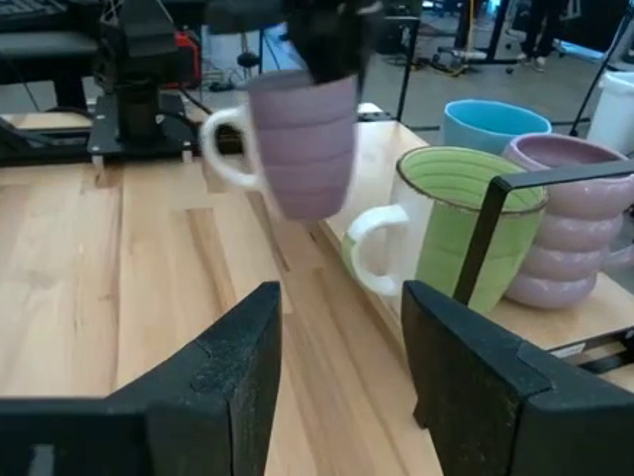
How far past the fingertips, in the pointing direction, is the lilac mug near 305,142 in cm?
About 23.5 cm
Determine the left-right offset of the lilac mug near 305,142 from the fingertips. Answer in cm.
1.0 cm left
